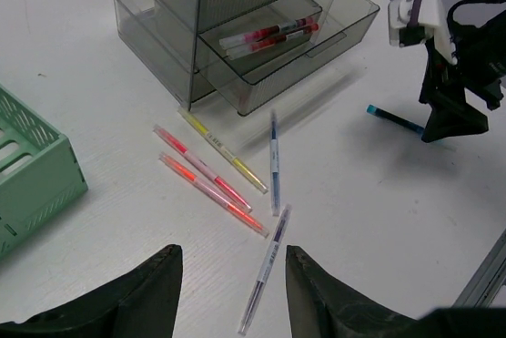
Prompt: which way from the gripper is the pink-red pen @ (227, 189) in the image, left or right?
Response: left

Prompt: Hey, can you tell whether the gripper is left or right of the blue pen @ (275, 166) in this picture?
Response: left

